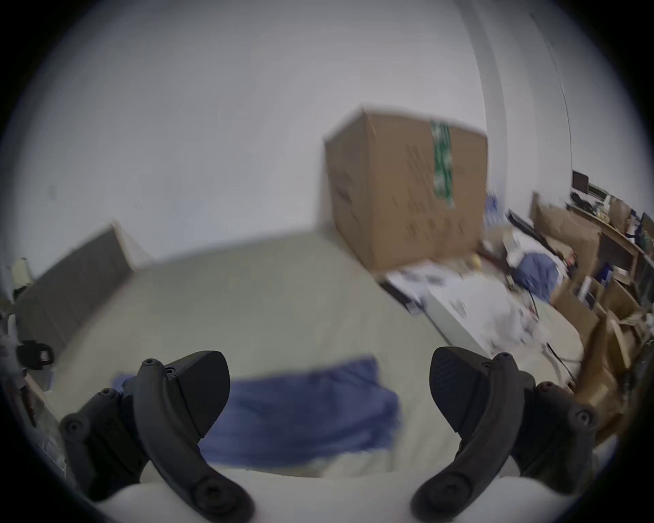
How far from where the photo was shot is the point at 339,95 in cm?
82.3

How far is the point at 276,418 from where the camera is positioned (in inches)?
9.88

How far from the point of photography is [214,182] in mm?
918

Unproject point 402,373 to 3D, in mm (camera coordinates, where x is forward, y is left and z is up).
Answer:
(318, -147, -216)

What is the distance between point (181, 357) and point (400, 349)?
535 millimetres

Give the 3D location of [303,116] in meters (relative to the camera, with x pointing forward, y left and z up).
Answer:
(0.855, 0.126, 0.788)

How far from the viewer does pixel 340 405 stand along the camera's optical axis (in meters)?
0.270

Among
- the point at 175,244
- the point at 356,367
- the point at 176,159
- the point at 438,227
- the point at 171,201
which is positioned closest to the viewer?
the point at 356,367

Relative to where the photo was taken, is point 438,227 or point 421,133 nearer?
point 421,133

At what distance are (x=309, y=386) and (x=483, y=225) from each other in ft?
2.834

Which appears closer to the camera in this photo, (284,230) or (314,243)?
(314,243)

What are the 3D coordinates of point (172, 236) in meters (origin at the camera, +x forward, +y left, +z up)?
(0.980, 0.991, 0.166)

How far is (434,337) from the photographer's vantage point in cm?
37.6

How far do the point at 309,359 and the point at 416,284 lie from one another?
1.226 ft

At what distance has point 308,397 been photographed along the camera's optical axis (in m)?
0.289

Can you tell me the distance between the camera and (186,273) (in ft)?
2.664

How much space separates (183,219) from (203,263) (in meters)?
0.348

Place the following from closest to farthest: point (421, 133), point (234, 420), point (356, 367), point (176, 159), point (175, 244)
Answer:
point (234, 420) < point (356, 367) < point (421, 133) < point (176, 159) < point (175, 244)

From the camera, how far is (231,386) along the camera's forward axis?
30.9 centimetres

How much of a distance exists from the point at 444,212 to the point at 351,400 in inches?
24.62

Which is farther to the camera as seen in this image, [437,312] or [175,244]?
[175,244]

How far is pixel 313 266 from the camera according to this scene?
2.436 feet

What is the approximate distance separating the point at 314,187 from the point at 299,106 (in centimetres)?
48.4
